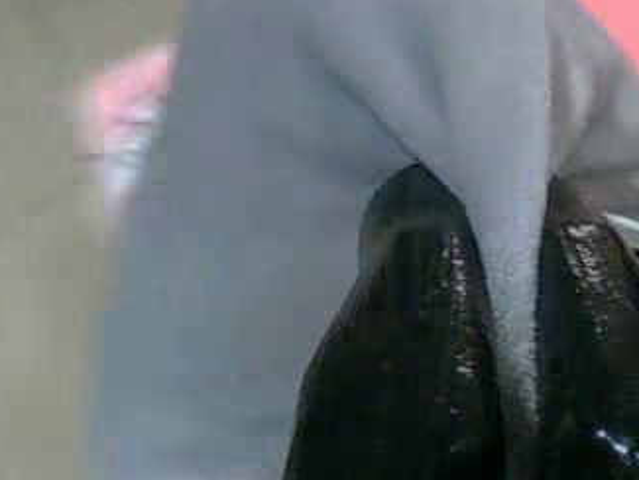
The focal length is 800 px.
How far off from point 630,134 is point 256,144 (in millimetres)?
56

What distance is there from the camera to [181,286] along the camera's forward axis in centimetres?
13.6

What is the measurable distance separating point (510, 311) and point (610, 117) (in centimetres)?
5.0

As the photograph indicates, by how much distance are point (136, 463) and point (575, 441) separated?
0.324 ft

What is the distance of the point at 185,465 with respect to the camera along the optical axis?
13.9 centimetres

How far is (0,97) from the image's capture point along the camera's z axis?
0.898 m

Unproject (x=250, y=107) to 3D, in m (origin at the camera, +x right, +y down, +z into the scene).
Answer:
(-0.010, -0.020, 0.123)

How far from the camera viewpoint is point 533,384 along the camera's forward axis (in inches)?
2.64

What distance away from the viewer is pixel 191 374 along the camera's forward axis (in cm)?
13.7

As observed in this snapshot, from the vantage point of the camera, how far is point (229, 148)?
12.8cm

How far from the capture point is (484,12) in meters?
0.084

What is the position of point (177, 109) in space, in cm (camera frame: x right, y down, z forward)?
(-2.3, -2.2, 13.5)

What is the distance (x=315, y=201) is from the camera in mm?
117

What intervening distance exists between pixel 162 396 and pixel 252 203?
38mm

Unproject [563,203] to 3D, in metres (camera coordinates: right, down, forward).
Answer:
(0.022, -0.003, 0.071)

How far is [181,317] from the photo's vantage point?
136 mm
